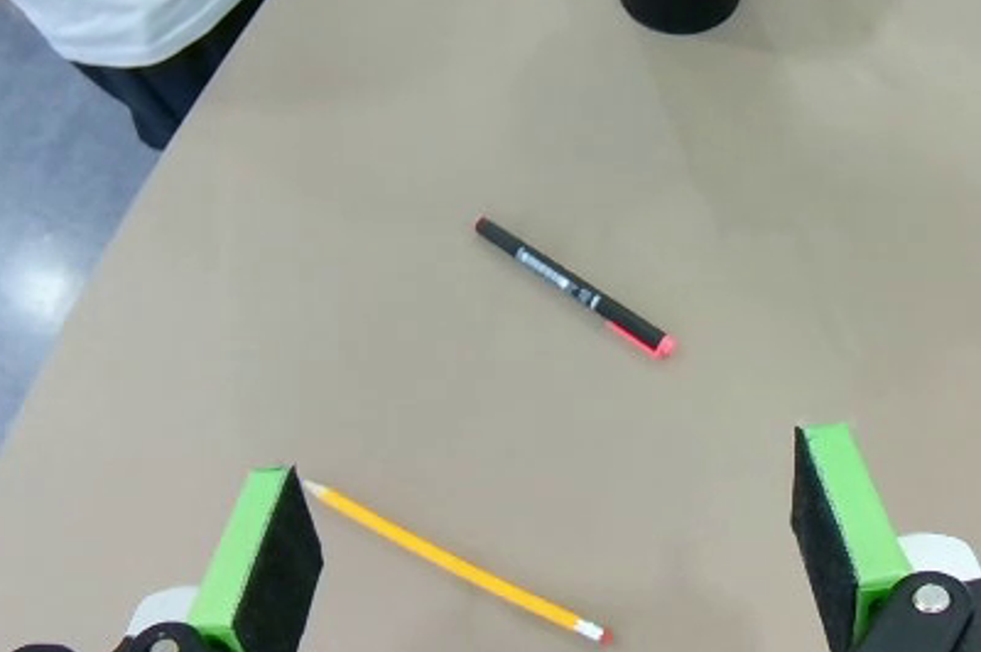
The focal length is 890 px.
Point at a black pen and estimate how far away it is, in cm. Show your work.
Location: (641, 332)
Edge pixels: (476, 226), (670, 351)
Size in the image = √((670 − 476)² + (351 − 226)²) = 231 px
True size ≈ 13.3 cm
Distance from the camera = focal length × true size ÷ size in the image = 890 × 13.3 ÷ 231 = 51.2 cm
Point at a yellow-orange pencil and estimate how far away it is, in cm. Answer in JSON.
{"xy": [481, 582], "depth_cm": 43.0}
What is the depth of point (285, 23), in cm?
60.9
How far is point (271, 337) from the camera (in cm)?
50.9
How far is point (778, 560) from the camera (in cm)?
42.1
